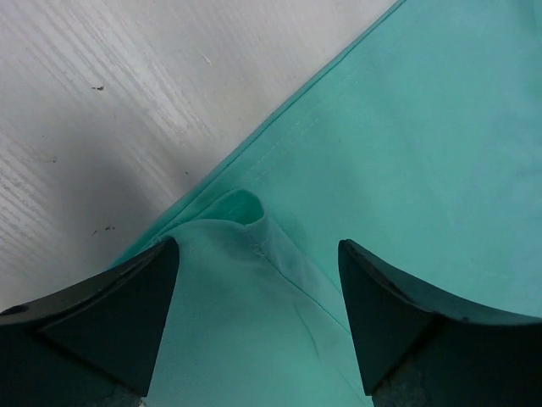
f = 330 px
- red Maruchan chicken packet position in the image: can't see any red Maruchan chicken packet
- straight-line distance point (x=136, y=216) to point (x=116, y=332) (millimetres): 62
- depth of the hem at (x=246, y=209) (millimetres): 165
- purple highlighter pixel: not in this picture
